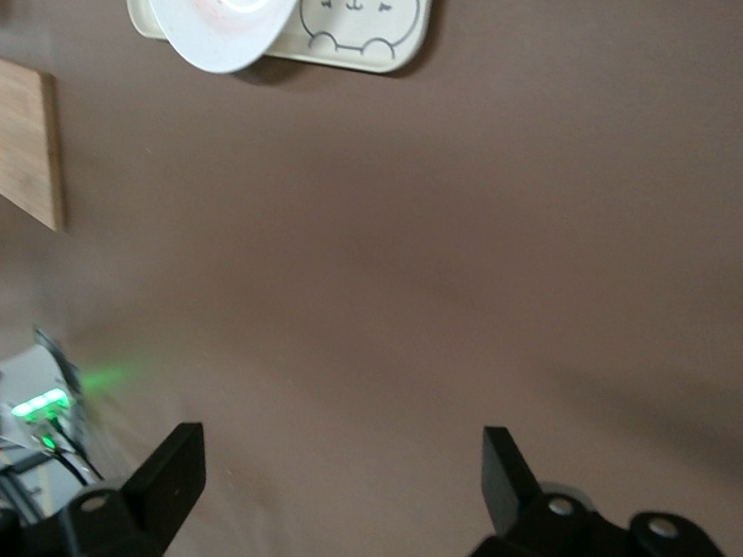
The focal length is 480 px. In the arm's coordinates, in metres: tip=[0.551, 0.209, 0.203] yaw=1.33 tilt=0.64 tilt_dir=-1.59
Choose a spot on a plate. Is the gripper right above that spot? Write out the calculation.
Plate: at (217, 26)
Where the gripper would land: (536, 290)
Offset right in the image ~ -0.299 m
Offset up in the image ~ 0.206 m
Image right, in the arm's axes = (cos(yaw), sin(yaw)) = (cos(1.33), sin(1.33)) = (0.238, 0.971)
Image up, in the arm's axes = (-sin(yaw), cos(yaw)) = (-0.971, 0.238)
Move = offset right * image right + offset up * image up = -0.299 * (0.238, 0.971) + 0.206 * (-0.971, 0.238) = (-0.271, -0.241) m
Goal = tip + move = (0.551, 0.209) + (-0.271, -0.241) = (0.280, -0.032) m
Distance to move = sqrt((-0.271)**2 + (-0.241)**2) = 0.363 m
Lined up (within 0.02 m)? 0.363 >= 0.02, so no
